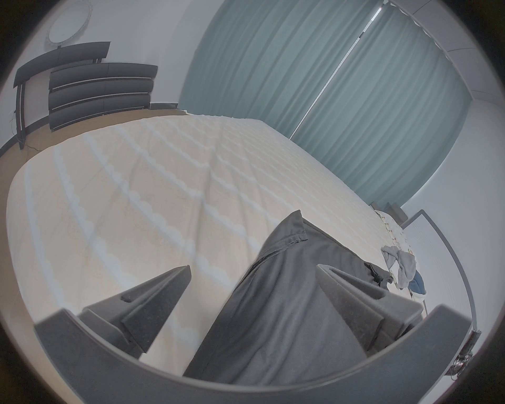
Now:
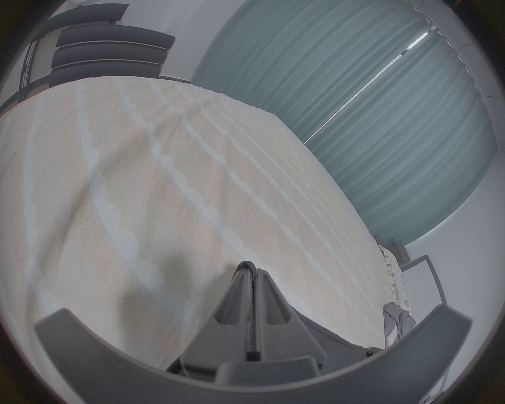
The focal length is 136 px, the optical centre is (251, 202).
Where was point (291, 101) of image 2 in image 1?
[271, 104]
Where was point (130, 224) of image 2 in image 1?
[229, 182]
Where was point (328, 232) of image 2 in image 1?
[313, 191]
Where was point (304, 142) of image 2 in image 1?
[290, 137]
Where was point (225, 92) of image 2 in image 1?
[212, 107]
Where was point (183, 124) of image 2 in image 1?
[221, 144]
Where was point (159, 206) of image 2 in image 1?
[235, 177]
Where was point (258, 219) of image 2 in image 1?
[271, 181]
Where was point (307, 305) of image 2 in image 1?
[304, 216]
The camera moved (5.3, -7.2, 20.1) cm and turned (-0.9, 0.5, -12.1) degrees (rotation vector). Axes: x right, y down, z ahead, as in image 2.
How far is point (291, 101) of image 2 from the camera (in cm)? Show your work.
Match in image 1: (271, 104)
Lens distortion: too large to triangulate
Estimated depth ~ 103.9 cm
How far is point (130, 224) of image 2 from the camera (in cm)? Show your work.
Match in image 1: (229, 182)
Lens distortion: too large to triangulate
Estimated depth ~ 8.1 cm
